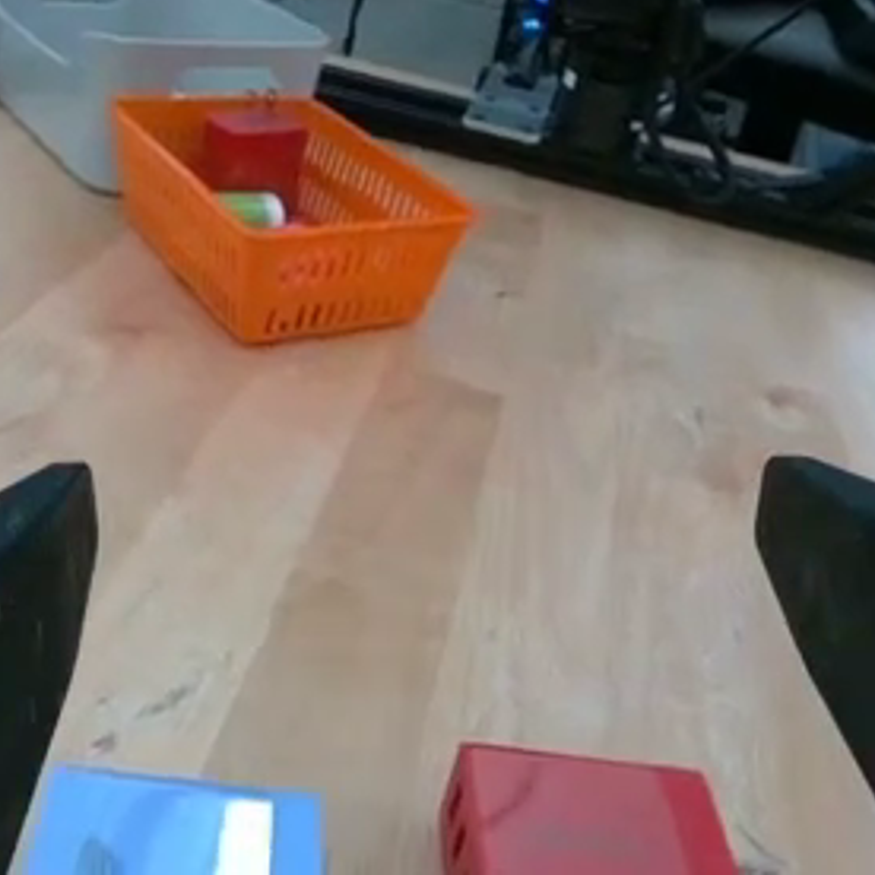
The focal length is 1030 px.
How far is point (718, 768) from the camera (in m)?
0.263
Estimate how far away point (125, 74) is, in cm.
48.2
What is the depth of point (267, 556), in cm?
30.5
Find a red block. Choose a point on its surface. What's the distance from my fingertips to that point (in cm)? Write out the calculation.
Where the fingertips would meet: at (424, 494), depth: about 11.0 cm
Red block: at (543, 813), depth: about 21.1 cm
Forward = object depth - fingertip depth = 21.1 - 11.0 = 10.1 cm
Right of the fingertips: about 3.4 cm
Down from the fingertips: about 8.4 cm
Straight-line distance = sqrt(forward^2 + right^2 + down^2) = sqrt(10.1^2 + 3.4^2 + 8.4^2) = 13.6 cm
